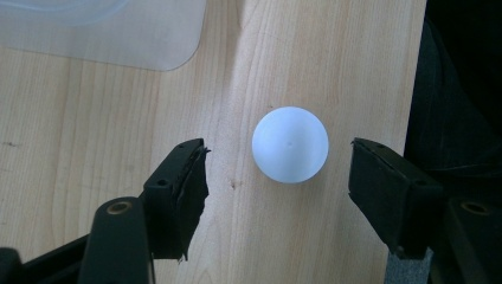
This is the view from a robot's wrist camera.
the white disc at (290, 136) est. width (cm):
4
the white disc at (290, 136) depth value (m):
0.13
